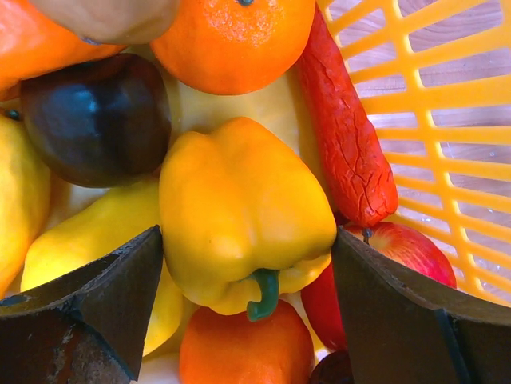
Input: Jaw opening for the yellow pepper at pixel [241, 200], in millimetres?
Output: 66 millimetres
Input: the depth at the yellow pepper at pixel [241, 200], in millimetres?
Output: 123 millimetres
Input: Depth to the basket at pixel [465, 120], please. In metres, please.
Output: 0.133 metres
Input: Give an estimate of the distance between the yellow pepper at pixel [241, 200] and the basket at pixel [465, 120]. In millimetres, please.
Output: 92 millimetres
